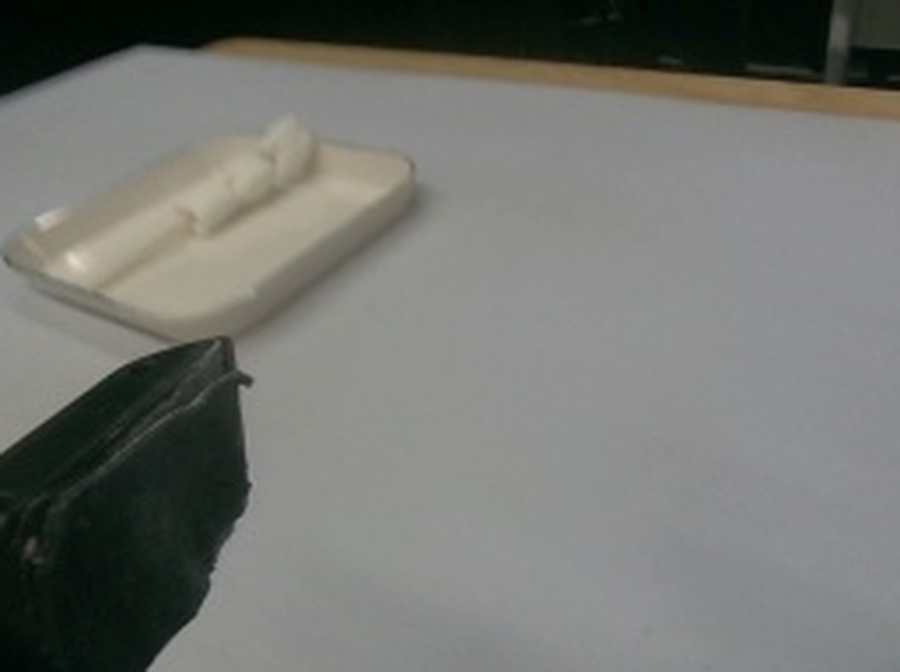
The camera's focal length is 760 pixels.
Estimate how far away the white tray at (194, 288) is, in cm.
33.7
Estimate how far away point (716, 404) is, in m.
0.242
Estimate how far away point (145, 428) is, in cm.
7.0
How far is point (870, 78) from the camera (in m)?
1.680
